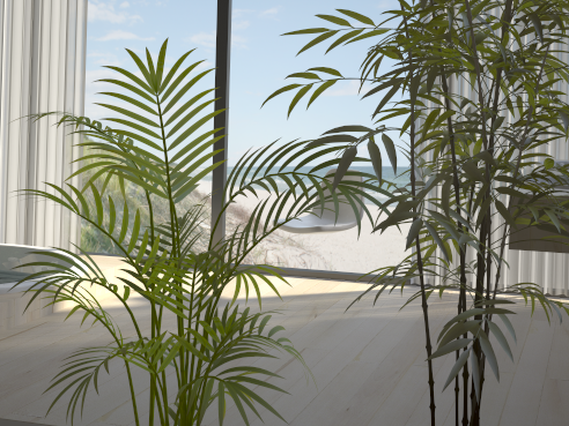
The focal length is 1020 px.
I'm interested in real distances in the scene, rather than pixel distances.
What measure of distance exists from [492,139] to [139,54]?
46.5 ft

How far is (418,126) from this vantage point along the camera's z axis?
5.80 meters

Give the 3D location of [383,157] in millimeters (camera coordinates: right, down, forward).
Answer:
(1576, -889, 16322)

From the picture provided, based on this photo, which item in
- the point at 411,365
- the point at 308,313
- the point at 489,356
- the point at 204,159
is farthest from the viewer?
the point at 308,313

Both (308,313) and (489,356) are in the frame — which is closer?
(489,356)

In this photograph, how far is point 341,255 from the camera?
652 inches

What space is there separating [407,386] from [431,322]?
1.15m

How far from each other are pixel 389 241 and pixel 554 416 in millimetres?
12891

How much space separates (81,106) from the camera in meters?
6.43

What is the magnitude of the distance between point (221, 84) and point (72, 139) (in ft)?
3.40

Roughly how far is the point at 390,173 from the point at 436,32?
14.3 m

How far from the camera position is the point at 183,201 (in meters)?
16.3

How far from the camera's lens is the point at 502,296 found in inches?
226

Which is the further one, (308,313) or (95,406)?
(308,313)

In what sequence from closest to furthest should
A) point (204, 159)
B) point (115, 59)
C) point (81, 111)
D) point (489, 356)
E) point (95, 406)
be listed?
point (489, 356) < point (204, 159) < point (95, 406) < point (81, 111) < point (115, 59)

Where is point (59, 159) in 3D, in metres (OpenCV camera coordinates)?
(-1.42, -0.34, 6.46)

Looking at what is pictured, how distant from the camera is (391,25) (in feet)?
52.7

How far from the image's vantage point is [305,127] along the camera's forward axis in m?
16.4

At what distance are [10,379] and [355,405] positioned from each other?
1259 mm

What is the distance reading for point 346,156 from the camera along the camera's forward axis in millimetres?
1923

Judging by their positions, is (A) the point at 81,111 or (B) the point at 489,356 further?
(A) the point at 81,111

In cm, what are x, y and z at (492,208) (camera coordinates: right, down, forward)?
(115, -3, 568)

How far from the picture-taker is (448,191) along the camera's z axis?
1.83m
